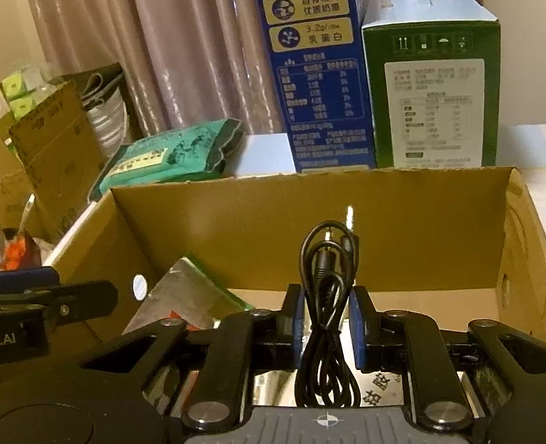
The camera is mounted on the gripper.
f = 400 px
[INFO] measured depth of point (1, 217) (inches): 41.4
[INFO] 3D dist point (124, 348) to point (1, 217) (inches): 50.0
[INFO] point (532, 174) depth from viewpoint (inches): 16.4
